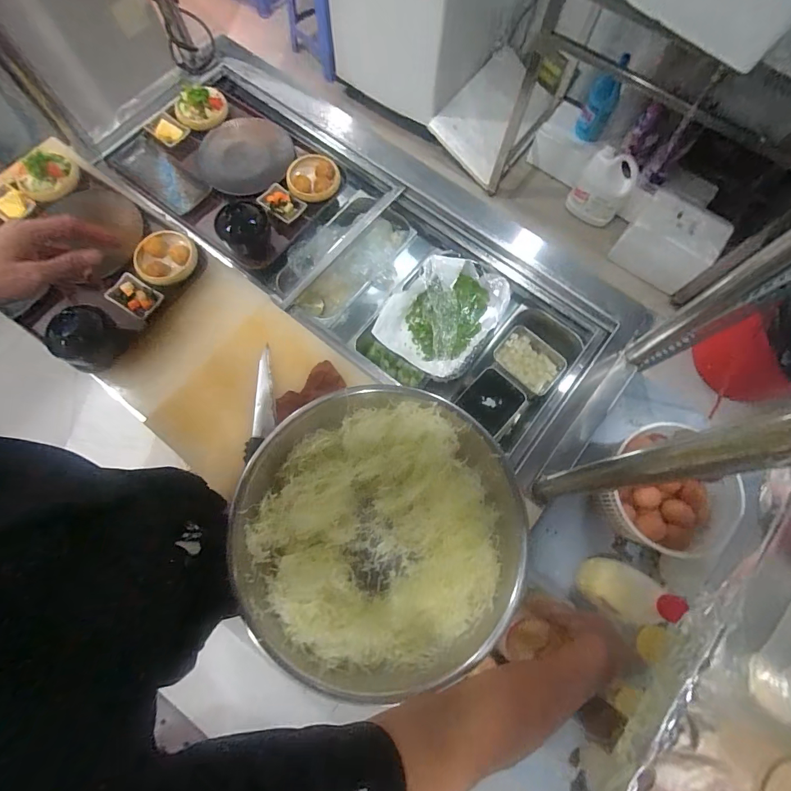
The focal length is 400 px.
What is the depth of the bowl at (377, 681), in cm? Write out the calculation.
Endpoints: (377, 384), (377, 704)
Actual size: about 43.5 cm
Size in pixels = 704 - 384 = 320 px
Depth = focal length * actual size / size in pixels = 400 * 43.5 / 320 = 54.4 cm
